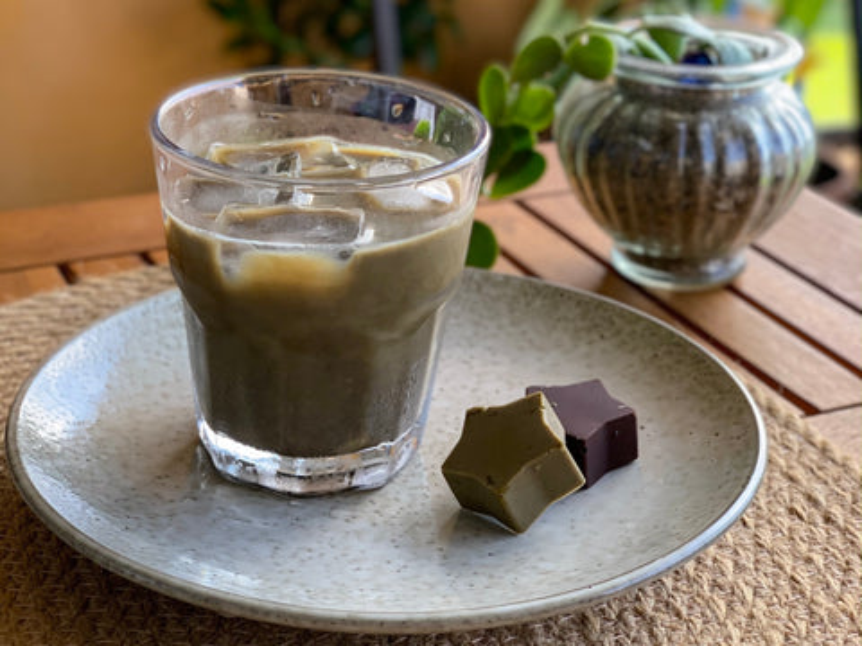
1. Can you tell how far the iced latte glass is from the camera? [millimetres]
408 millimetres
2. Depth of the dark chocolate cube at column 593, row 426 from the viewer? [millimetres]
435 millimetres
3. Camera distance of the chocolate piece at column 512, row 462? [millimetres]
417 millimetres
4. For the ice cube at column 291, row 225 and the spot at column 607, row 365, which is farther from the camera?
the spot at column 607, row 365
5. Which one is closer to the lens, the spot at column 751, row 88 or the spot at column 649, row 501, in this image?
the spot at column 649, row 501
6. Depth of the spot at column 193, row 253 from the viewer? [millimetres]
422 millimetres
